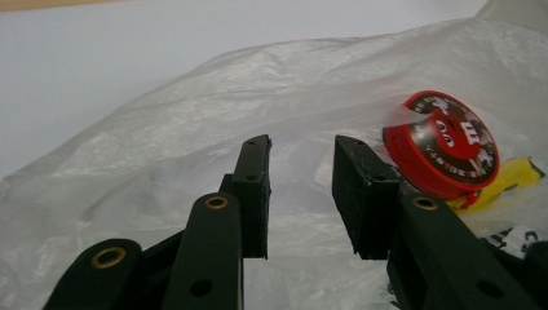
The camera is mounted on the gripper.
Input: Would the tub make it through a 90 millimeters-wide passage? Reply YES or NO.
Output: YES
Input: How much distance separates the camera from the tub?
Output: 149 millimeters
